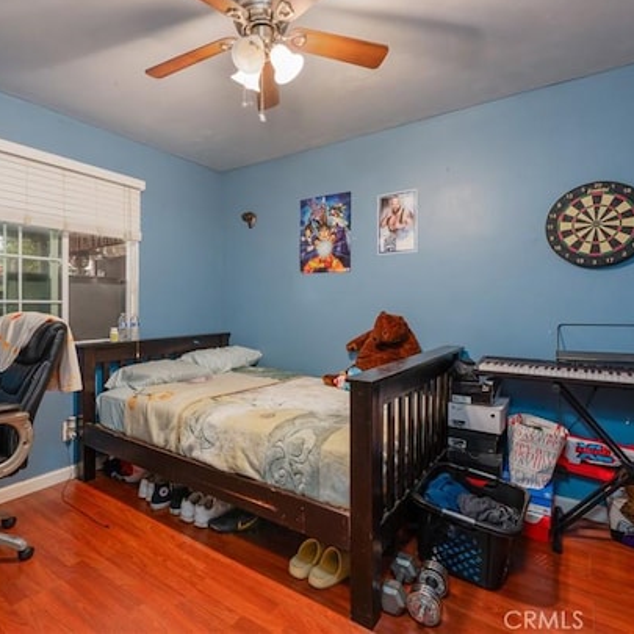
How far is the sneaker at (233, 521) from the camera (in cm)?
218.1
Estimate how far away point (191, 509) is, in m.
2.238
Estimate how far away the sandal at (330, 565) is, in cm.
175.6
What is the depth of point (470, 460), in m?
2.164
